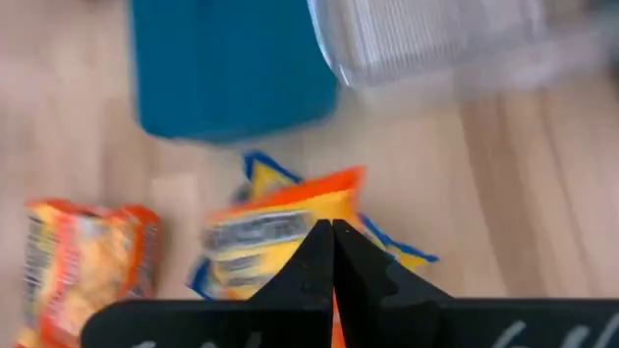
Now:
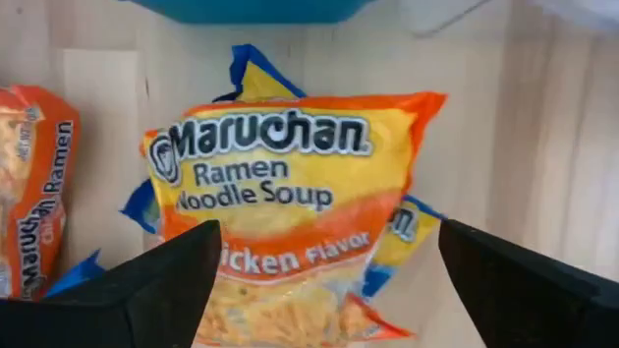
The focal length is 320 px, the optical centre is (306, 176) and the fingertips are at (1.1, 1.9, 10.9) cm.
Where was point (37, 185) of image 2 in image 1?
[136, 270]
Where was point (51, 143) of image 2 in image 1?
[144, 239]
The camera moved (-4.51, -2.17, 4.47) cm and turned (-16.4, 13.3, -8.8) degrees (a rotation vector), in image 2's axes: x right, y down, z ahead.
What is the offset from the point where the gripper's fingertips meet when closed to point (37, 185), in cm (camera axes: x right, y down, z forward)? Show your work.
Same point in image 1: (136, 270)
Lens distortion: small
With the camera's turn undone = (136, 270) rotated by (16.4, -13.3, 8.8) degrees = (26, 147)
Parallax in y = 147 - 185 = -38 px
Pixels from centre = 147 - 176 = -29 px
Depth = (focal length * move down - pixels from centre * move ahead) / parallax = (320 * (-2.17) - (-29) * 4.47) / (-38) = (-694.4 - (-129.63)) / (-38) = -564.77 / (-38) = 14.9 cm
Right of the camera ≈ -12.7 cm
Down from the camera ≈ 0.4 cm
Offset = (right, down, depth) - fingertips = (-12.7, 0.4, 14.9) - (1.1, 1.9, 10.9) = (-13.8, -1.5, 4.0) cm
Would closing now pinch that exact spot? no
